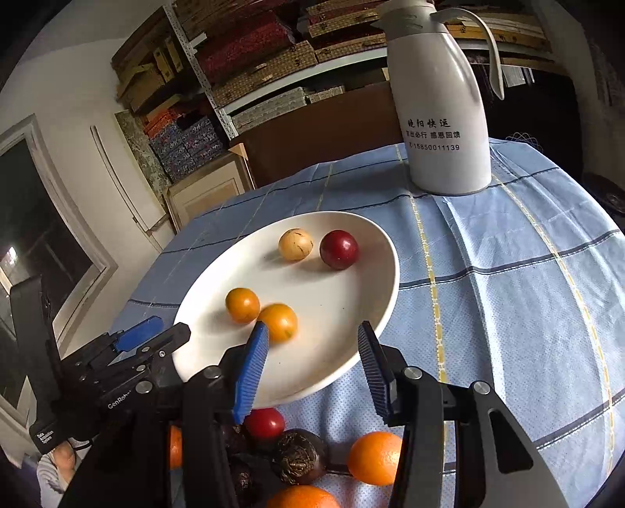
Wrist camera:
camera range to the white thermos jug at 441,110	22.1cm
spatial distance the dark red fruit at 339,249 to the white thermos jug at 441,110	22.3cm
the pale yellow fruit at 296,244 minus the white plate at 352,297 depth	6.0cm
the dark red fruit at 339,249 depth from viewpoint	24.0cm
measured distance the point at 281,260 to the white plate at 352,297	12.6cm
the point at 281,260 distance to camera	31.4cm
